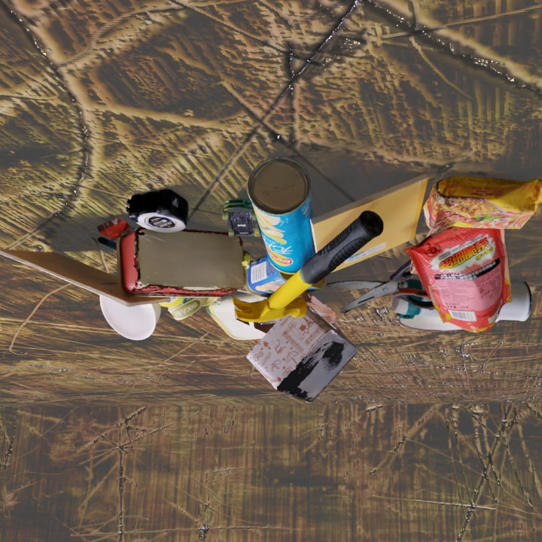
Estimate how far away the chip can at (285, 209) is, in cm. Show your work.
Edges: (268, 160), (302, 265)
Physical span across the view ≈ 13.5 cm
Apparent span = √((302 − 268)² + (265 − 160)²) = 110 px
Focal length ≈ 690 px
Distance from the camera = focal length × physical span / apparent span = 690 × 13.5 / 110 = 84.7 cm
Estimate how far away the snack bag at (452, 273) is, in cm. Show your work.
Edges: (467, 227), (467, 331)
Physical span across the view ≈ 14.4 cm
Apparent span = 331 − 227 = 104 px
Distance from the camera = focal length × physical span / apparent span = 690 × 14.4 / 104 = 95.5 cm
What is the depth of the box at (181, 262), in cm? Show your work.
Edges: (119, 258), (243, 258)
Physical span across the view ≈ 17.1 cm
Apparent span = 243 − 119 = 124 px
Distance from the camera = focal length × physical span / apparent span = 690 × 17.1 / 124 = 95.2 cm
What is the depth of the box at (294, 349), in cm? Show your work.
Edges: (330, 323), (271, 385)
Physical span across the view ≈ 14.1 cm
Apparent span = √((330 − 271)² + (385 − 323)²) = 86 px
Distance from the camera = focal length × physical span / apparent span = 690 × 14.1 / 86 = 113.1 cm
